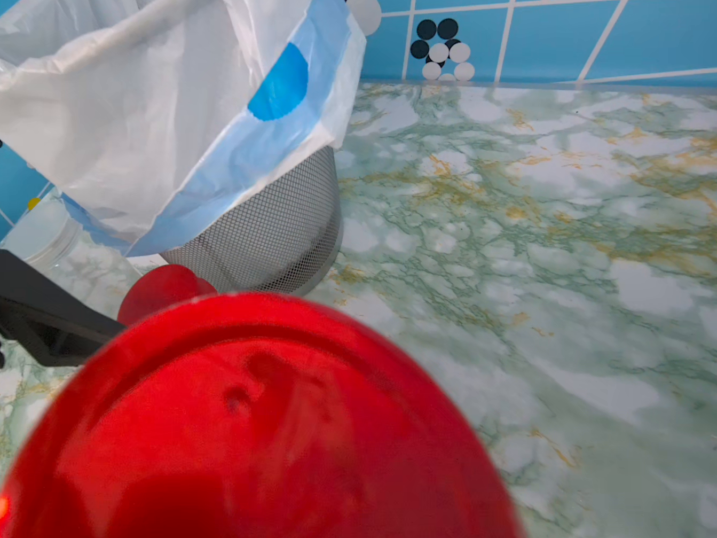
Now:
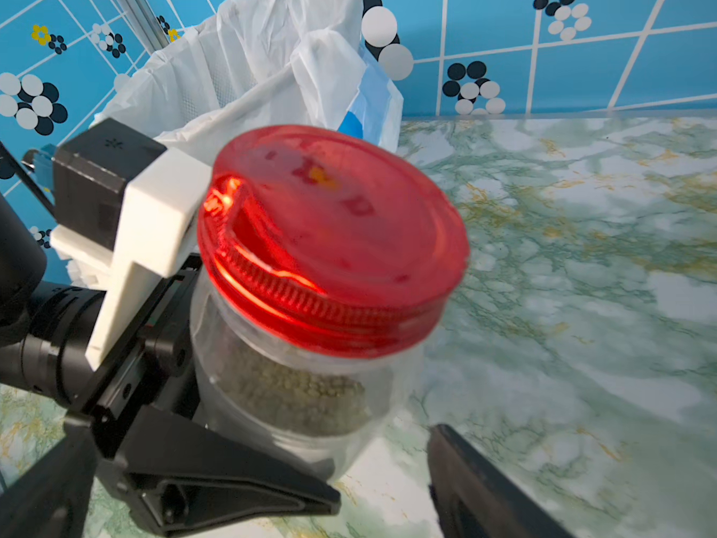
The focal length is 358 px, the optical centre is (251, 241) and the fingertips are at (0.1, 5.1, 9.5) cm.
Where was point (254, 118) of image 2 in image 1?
[161, 47]
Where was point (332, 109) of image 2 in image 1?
[269, 39]
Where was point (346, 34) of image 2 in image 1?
out of view
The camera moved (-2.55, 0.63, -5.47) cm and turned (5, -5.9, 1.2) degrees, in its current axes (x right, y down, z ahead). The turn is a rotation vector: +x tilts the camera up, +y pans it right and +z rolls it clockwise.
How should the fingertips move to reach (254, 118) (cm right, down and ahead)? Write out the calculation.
In image 1: (161, 47)
Lens distortion: small
With the camera's turn undone = (161, 47) rotated by (-5, 5.9, -1.2) degrees = (199, 90)
Disparity in x = 199 - 254 = -55 px
Pixels from centre = 199 - 251 = -52 px
Depth = (focal length · move right - pixels from centre · move ahead) / disparity = (358 · (-2.55) - (-52) · (-5.47)) / (-55) = (-912.9 - 284.44) / (-55) = -1197.34 / (-55) = 21.8 cm
Right of the camera ≈ 0.2 cm
Down from the camera ≈ -7.0 cm
Offset = (right, down, depth) - fingertips = (0.2, -7.0, 21.8) - (0.1, 5.1, 9.5) = (0.1, -12.1, 12.3) cm
Between the fingers? no
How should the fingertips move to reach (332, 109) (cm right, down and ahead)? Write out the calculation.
In image 1: (269, 39)
Lens distortion: small
With the camera's turn undone = (269, 39) rotated by (-5, 5.9, -1.2) degrees = (301, 76)
Disparity in y = 76 - 109 = -33 px
Pixels from centre = 76 - 241 = -165 px
Depth = (focal length · move down - pixels from centre · move ahead) / disparity = (358 · 0.63 - (-165) · (-5.47)) / (-33) = (225.54 - 902.55) / (-33) = -677.01 / (-33) = 20.5 cm
Right of the camera ≈ 4.6 cm
Down from the camera ≈ -7.1 cm
Offset = (right, down, depth) - fingertips = (4.6, -7.1, 20.5) - (0.1, 5.1, 9.5) = (4.5, -12.2, 11.0) cm
Between the fingers? no
